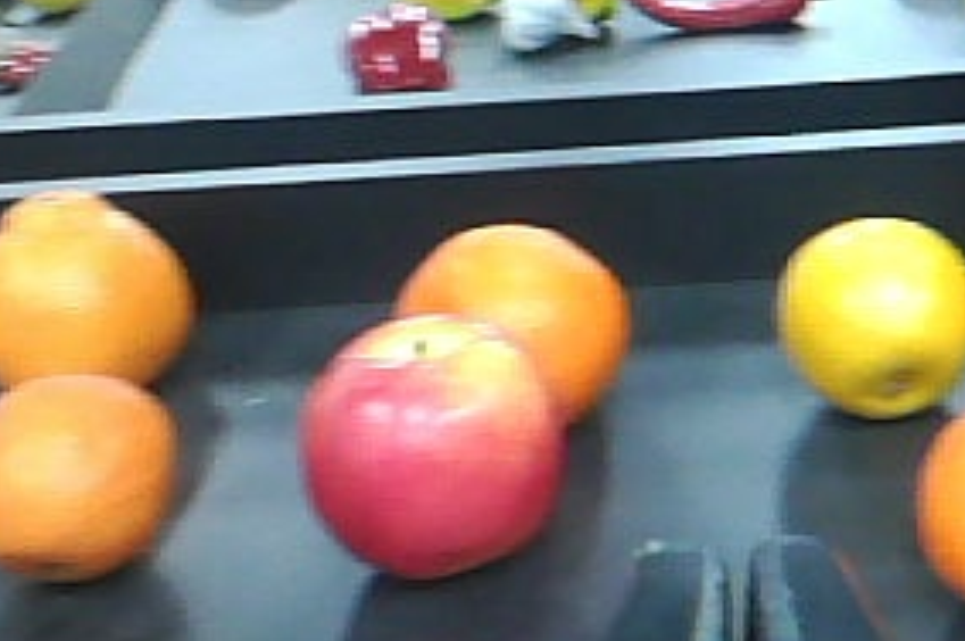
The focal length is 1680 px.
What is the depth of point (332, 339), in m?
0.834
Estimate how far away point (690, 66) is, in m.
1.207
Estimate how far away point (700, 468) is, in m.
0.694
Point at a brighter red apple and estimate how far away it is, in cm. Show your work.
Position in the image: (434, 434)
Edges: (307, 485), (553, 403)
Size in pixels = √((553 − 307)² + (485 − 403)²) = 259 px
Physical size ≈ 9.1 cm
Distance = focal length × physical size / size in pixels = 1680 × 9.1 / 259 = 59.0 cm
